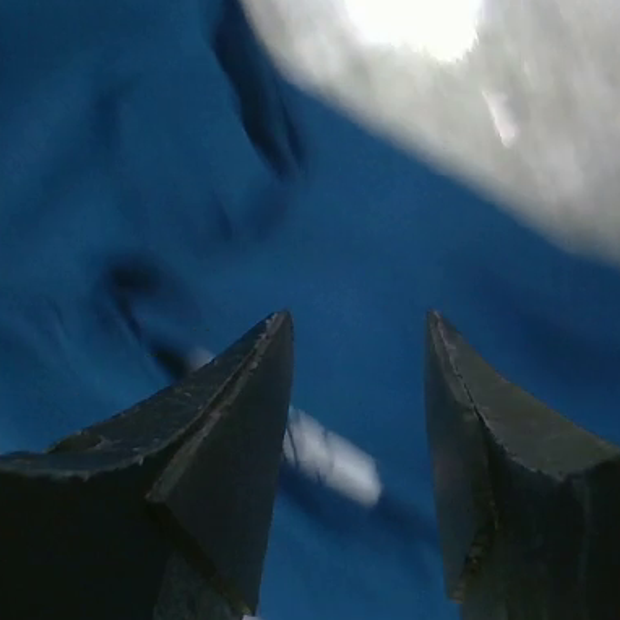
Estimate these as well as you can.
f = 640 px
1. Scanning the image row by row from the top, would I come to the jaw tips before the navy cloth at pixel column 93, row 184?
no
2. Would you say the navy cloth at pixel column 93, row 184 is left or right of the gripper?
left
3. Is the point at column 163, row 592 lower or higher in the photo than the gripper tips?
lower
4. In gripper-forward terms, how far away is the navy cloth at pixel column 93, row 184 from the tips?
7.0 centimeters
